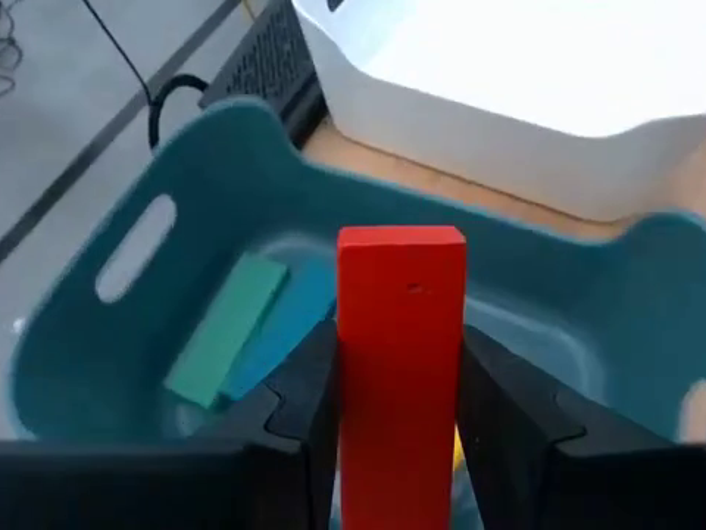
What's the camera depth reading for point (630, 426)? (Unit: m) 0.062 m
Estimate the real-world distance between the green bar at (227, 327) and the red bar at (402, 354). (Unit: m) 0.139 m
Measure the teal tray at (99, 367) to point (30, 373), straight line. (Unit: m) 0.030 m
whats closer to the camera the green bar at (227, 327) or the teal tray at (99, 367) the teal tray
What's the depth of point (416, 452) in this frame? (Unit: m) 0.099 m
